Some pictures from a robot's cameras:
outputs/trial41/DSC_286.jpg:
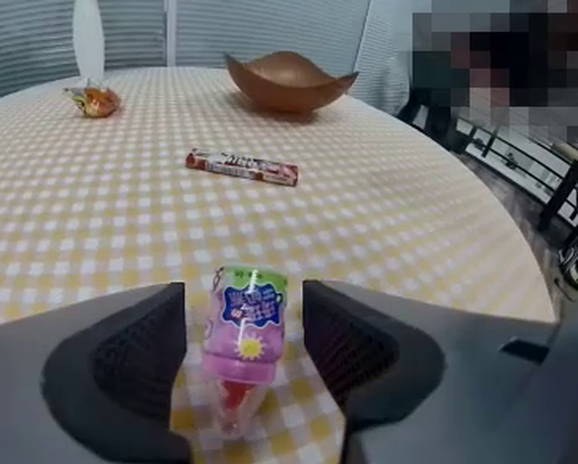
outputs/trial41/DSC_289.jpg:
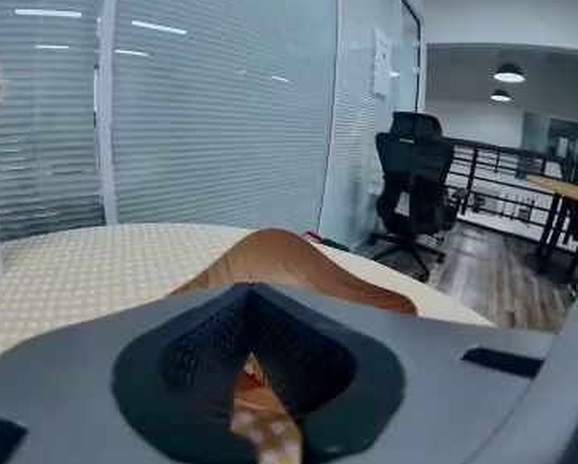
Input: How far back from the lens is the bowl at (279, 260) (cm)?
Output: About 35.8 cm.
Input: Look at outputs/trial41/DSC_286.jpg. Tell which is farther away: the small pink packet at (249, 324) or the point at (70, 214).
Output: The point at (70, 214) is farther.
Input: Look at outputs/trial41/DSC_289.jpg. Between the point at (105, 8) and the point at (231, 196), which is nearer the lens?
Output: The point at (105, 8) is nearer.
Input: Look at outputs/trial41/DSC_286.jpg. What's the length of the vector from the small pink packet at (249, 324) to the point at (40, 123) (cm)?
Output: Just about 40.9 cm.
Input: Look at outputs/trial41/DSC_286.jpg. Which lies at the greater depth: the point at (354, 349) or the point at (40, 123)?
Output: Probably the point at (40, 123).
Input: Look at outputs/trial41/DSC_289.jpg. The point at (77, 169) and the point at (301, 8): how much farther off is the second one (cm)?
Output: Something like 30.3 cm.
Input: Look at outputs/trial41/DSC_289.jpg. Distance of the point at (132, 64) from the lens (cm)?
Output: Approximately 44.2 cm.
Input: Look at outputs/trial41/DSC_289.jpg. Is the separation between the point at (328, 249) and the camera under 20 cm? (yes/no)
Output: no
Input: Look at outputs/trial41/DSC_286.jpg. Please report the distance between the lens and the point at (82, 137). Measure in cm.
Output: The point at (82, 137) sits about 21.9 cm away.
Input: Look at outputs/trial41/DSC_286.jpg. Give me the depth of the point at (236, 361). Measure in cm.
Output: Close to 10.2 cm.
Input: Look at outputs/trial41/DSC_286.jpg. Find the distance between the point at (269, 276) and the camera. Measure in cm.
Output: I'd say 11.2 cm.
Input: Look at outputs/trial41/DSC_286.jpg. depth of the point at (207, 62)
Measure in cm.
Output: 73.1 cm or so.
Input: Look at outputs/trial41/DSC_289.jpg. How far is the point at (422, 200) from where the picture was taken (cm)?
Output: Around 149.1 cm.
